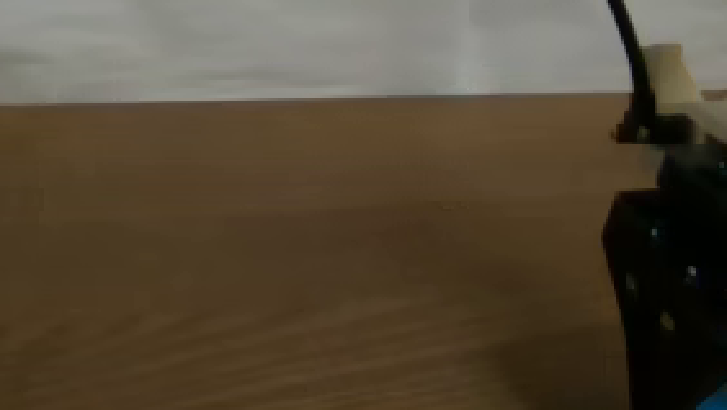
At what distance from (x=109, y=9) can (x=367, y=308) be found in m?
0.308

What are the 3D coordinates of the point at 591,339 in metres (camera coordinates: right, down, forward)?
(0.112, 0.066, 0.426)

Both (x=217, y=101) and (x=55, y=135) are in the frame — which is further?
(x=217, y=101)

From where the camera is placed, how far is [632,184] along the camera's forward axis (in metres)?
0.580

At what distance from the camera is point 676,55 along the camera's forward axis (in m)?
0.360

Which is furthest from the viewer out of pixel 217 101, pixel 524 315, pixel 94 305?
pixel 217 101

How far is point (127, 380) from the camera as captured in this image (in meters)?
0.365

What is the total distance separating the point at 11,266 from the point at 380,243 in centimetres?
20.4

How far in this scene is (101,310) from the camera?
405 mm

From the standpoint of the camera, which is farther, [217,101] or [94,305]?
[217,101]

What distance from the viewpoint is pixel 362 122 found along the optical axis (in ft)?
2.060

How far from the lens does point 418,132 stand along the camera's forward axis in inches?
24.49

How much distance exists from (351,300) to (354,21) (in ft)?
0.902

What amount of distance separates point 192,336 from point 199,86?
0.937 feet

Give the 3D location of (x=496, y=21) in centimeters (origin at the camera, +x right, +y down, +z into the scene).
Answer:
(10.2, -14.3, 66.4)

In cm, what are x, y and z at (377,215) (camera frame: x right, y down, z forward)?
(0.8, 0.6, 51.3)

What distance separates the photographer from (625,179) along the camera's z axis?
587 mm

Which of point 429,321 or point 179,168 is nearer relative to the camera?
point 429,321

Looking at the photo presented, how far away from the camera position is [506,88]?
700 mm

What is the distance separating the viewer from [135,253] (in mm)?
451

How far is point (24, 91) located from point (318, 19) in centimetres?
22.6

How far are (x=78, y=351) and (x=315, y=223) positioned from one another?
0.549 feet

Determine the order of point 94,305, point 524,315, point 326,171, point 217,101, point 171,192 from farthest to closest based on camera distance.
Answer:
point 217,101
point 326,171
point 171,192
point 524,315
point 94,305
